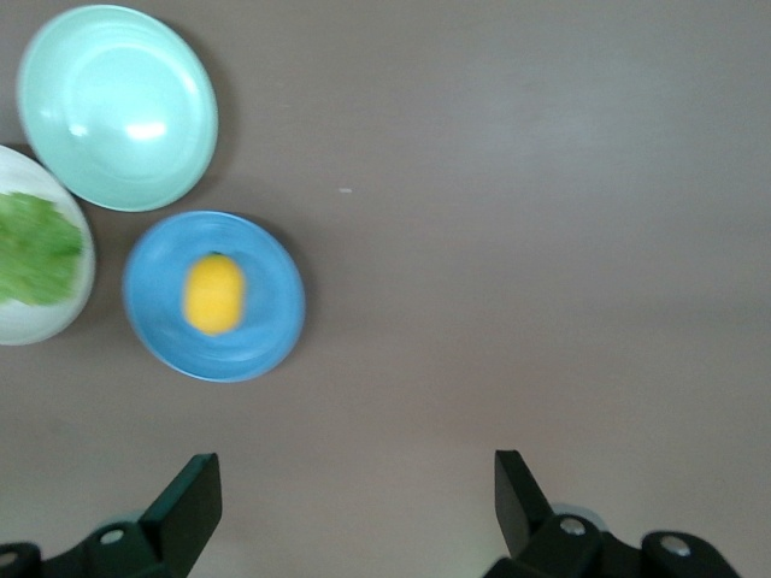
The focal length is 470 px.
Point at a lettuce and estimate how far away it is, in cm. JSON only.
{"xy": [41, 246], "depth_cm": 49.6}
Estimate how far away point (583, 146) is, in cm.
48.9
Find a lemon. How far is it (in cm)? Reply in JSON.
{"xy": [215, 283], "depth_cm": 48.0}
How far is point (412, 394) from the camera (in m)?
0.570
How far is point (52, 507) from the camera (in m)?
0.630
